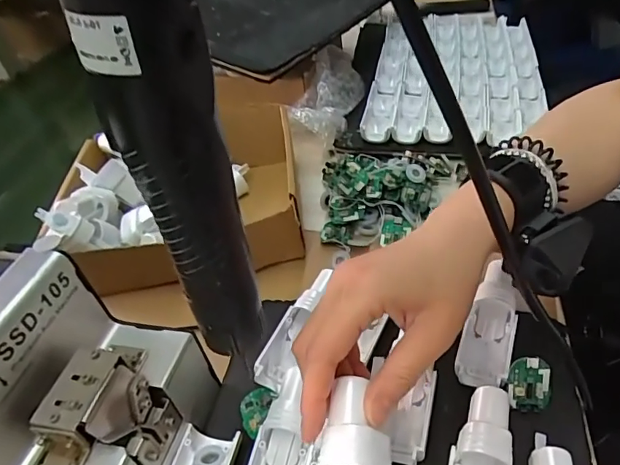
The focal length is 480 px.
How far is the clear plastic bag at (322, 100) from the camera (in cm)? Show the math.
Endpoints: (350, 56), (308, 130)
True size ≈ 10.1 cm
Apparent size = √((350 - 308)² + (130 - 56)²) = 85 px
Distance = focal length × true size / apparent size = 480 × 10.1 / 85 = 57.0 cm
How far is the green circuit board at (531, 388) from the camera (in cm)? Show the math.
Endpoints: (529, 357), (529, 411)
True size ≈ 3.5 cm
Apparent size = 411 - 357 = 54 px
Distance = focal length × true size / apparent size = 480 × 3.5 / 54 = 31.1 cm
